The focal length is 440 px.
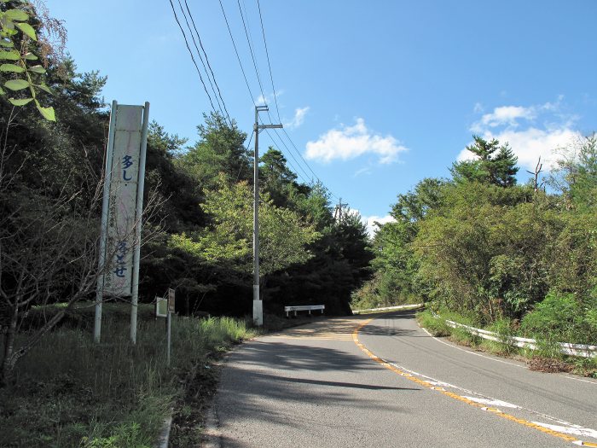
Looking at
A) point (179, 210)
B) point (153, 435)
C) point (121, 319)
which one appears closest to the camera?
point (153, 435)

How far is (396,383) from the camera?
885cm

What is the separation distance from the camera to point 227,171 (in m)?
38.4

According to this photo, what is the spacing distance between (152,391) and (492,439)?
451 cm

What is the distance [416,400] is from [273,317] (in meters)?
20.1

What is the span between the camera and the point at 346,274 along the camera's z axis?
1602 inches

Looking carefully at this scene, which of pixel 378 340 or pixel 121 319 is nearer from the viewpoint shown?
pixel 121 319

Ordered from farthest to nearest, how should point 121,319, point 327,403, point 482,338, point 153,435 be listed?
1. point 482,338
2. point 121,319
3. point 327,403
4. point 153,435

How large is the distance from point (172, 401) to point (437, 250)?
1344cm

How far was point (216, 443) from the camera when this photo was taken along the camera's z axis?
5211 mm

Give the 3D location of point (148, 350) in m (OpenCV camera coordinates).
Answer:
(-3.10, 2.61, 9.20)

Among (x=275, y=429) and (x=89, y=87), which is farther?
(x=89, y=87)

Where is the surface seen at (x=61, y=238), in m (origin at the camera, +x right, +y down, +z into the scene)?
(-3.83, 0.23, 7.20)

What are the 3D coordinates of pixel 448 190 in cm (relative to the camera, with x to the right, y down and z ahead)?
(1241, -276, 3688)

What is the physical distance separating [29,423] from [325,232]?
35.9m

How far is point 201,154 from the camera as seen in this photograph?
40.2m

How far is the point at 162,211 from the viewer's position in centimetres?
2236

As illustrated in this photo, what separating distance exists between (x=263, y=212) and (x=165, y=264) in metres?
7.05

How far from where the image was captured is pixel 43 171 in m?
16.8

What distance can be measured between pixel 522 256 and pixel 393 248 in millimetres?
30743

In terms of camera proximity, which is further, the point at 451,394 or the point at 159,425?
the point at 451,394

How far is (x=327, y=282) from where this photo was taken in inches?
1473

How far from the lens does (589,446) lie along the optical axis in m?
5.05
